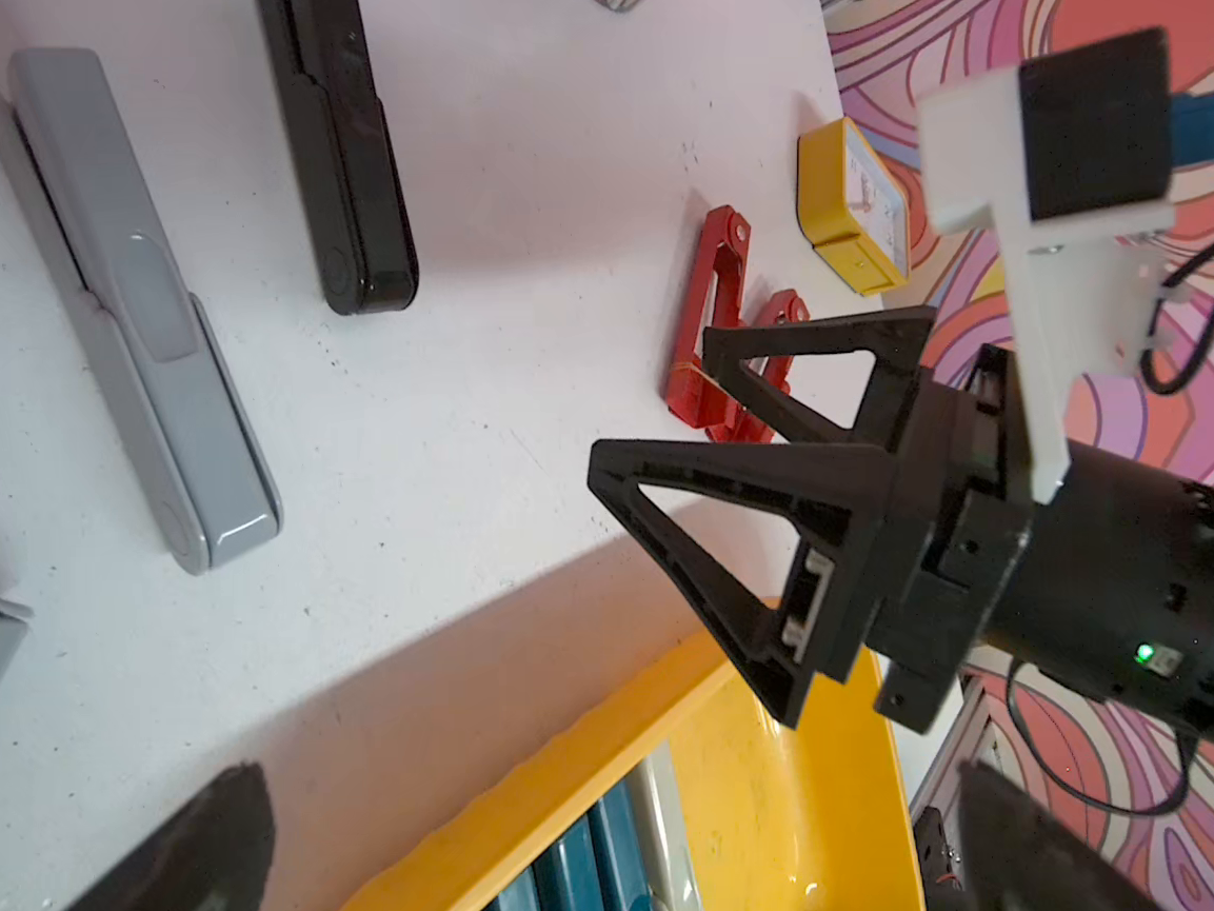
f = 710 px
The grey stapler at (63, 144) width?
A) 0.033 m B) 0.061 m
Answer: A)
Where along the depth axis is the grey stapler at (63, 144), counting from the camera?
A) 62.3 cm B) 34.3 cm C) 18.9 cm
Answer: C)
